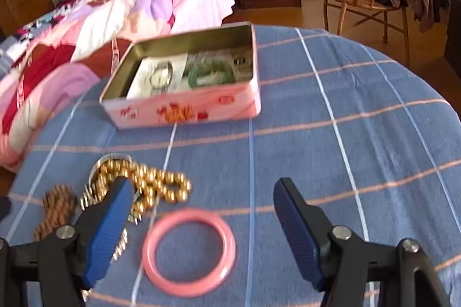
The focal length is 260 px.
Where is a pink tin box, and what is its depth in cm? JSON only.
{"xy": [233, 100], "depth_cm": 27.5}
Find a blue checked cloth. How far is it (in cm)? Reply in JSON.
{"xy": [366, 140], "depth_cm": 21.5}
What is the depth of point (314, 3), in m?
1.915
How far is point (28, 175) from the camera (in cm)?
30.1
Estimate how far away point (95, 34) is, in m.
0.865
